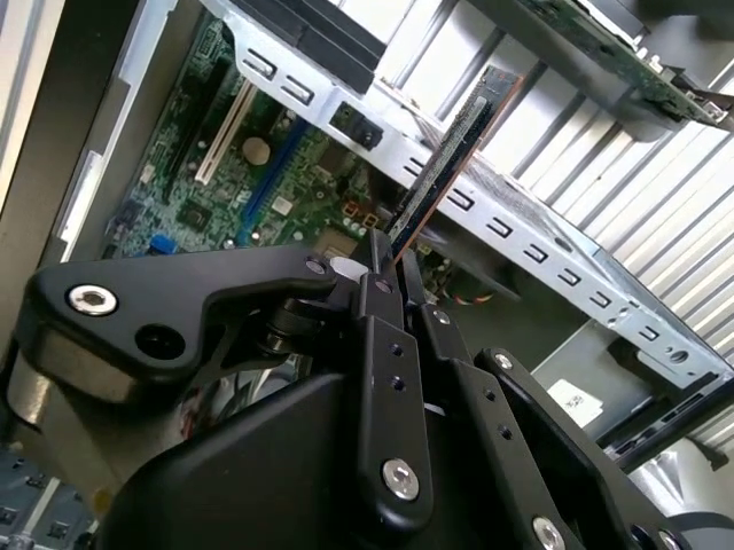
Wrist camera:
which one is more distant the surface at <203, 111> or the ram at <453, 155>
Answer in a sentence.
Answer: Ranking the surface at <203, 111> and the ram at <453, 155> by depth, the farther comes out as the surface at <203, 111>.
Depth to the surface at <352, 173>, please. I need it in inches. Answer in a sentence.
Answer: From the viewpoint of this photo, the surface at <352, 173> is 13.4 inches away.
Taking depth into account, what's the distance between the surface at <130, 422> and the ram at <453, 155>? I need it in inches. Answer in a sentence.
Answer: The 3D distance between the surface at <130, 422> and the ram at <453, 155> comes to 4.2 inches.
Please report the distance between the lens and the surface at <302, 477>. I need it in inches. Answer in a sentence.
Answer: From the viewpoint of this photo, the surface at <302, 477> is 2.5 inches away.
